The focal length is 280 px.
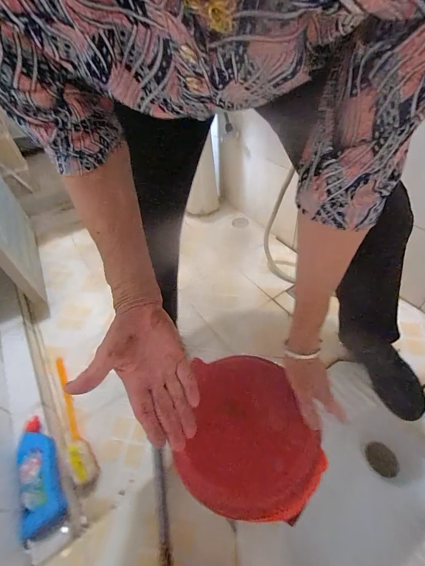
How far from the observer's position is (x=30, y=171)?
1.47 metres

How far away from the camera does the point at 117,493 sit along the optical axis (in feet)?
2.20

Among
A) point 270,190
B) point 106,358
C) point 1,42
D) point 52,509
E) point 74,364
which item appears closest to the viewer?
point 1,42

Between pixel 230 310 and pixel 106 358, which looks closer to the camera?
pixel 106 358

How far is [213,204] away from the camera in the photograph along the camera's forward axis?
1.40 meters

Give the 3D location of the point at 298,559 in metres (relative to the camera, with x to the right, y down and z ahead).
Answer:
(0.194, 0.627, 0.623)

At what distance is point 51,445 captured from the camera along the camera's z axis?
2.114 feet

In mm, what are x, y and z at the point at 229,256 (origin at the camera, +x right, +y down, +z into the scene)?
(77, -116, 1211)

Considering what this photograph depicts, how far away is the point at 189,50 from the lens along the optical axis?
0.18 metres

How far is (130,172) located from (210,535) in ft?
2.29

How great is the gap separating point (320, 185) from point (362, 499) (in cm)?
80.8

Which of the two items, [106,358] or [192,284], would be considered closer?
[106,358]

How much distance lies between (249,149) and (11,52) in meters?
1.01

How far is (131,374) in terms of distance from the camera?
0.32 meters

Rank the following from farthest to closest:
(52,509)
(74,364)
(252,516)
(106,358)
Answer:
(74,364), (52,509), (252,516), (106,358)

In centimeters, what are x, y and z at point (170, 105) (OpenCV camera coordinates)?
(-3.8, -16.0, 24.8)

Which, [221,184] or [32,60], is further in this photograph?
[221,184]

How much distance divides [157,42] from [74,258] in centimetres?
119.9

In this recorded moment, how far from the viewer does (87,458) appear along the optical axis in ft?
2.33

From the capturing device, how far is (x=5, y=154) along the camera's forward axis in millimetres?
1341

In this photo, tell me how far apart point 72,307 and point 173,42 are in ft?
3.54

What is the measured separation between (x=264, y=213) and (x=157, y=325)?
949 mm

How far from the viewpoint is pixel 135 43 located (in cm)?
19.0
